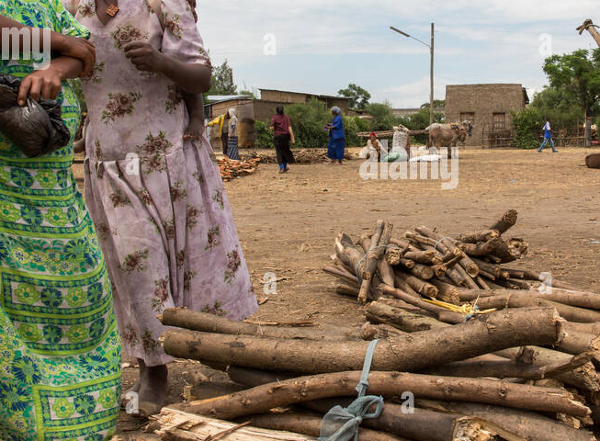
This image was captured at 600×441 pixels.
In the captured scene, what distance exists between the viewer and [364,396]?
2308 mm

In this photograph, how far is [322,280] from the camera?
19.9ft

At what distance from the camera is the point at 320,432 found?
234 cm

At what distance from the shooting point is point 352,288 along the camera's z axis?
5335mm

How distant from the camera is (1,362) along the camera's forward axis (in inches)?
97.3

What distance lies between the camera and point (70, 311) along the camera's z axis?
2.58m

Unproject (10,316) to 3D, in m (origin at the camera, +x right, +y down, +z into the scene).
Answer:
(-0.90, 0.30, 2.50)

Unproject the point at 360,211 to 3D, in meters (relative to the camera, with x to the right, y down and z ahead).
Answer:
(0.89, -0.13, 10.71)

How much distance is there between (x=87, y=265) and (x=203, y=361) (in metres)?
0.54

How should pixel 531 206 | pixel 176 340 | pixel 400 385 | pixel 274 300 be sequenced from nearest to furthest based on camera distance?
pixel 400 385, pixel 176 340, pixel 274 300, pixel 531 206

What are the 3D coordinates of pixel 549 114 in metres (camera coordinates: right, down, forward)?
(13.75, -5.86, 39.02)

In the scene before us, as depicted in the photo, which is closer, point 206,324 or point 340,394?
point 340,394

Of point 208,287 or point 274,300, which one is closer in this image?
point 208,287

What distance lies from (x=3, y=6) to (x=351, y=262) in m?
3.42

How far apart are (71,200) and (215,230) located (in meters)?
0.71

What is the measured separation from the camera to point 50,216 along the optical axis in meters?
2.56

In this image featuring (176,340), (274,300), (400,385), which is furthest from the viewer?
(274,300)

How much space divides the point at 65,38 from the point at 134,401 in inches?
60.7

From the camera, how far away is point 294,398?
2410 mm

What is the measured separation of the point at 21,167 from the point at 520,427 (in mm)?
1764

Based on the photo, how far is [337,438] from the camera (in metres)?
2.23

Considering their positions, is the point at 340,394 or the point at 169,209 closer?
the point at 340,394

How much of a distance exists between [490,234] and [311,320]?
1.43 metres
